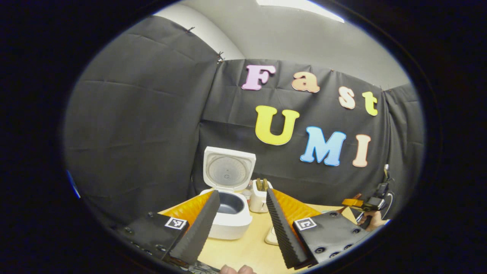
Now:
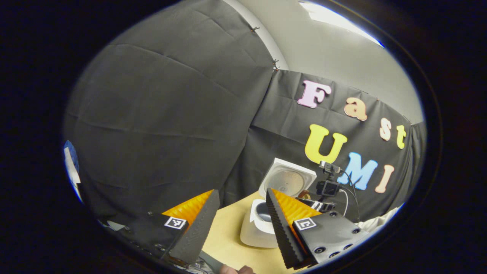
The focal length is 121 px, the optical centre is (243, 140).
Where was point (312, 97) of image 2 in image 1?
[256, 80]
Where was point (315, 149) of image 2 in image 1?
[266, 130]
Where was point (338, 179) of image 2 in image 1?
[301, 158]
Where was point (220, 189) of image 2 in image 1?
[189, 186]
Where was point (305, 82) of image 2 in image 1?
[248, 67]
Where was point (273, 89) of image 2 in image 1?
[218, 80]
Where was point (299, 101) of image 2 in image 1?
[243, 86]
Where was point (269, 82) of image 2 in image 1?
[213, 75]
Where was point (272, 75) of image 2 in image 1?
[216, 67]
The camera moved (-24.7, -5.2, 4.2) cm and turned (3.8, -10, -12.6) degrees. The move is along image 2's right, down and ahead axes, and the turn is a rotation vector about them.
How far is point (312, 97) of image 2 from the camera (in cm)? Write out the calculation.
In image 1: (256, 80)
Lens distortion: too large to triangulate
Depth ≈ 102.5 cm
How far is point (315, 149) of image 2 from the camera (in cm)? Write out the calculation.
In image 1: (266, 130)
Lens distortion: too large to triangulate
Depth ≈ 90.5 cm
